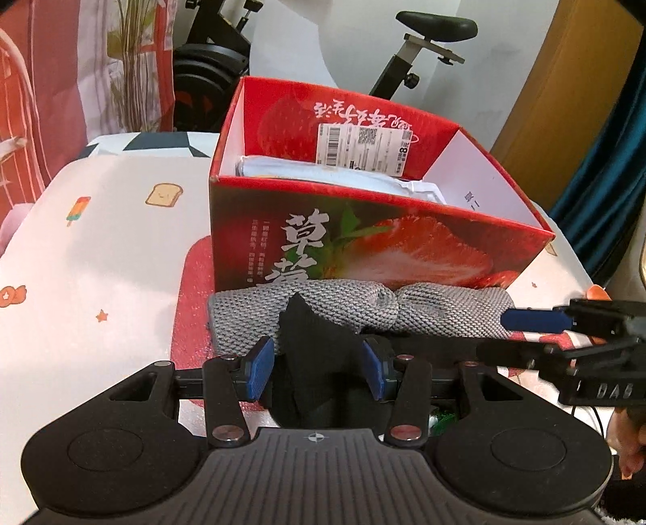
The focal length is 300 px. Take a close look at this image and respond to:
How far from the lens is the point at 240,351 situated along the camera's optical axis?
0.650ft

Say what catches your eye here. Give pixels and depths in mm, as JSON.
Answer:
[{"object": "exercise bike", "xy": [424, 45], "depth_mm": 668}, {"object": "white tablecloth", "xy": [101, 263], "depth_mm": 244}, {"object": "red strawberry box", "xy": [404, 250], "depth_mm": 219}, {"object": "light blue packet", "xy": [303, 170], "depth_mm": 278}]

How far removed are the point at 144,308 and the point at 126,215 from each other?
131mm

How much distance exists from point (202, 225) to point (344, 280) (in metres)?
0.170

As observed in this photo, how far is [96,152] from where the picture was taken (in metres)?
0.357

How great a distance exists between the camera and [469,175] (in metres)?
0.345

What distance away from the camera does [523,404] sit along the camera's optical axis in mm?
60

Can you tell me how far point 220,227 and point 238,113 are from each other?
0.478ft

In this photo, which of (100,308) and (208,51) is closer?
(100,308)

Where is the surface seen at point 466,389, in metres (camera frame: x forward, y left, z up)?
(0.074, -0.043, -0.033)

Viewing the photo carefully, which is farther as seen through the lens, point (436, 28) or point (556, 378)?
point (436, 28)

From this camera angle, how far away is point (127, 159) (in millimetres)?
353

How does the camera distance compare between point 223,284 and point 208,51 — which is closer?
point 223,284

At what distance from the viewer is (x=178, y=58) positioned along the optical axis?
65.0 centimetres

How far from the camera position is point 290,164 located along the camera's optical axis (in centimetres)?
28.5

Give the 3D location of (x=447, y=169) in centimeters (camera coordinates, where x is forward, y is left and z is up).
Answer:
(38.3, -18.5, 14.7)

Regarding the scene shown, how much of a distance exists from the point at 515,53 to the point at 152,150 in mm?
919

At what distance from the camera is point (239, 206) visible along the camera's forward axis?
0.559 feet
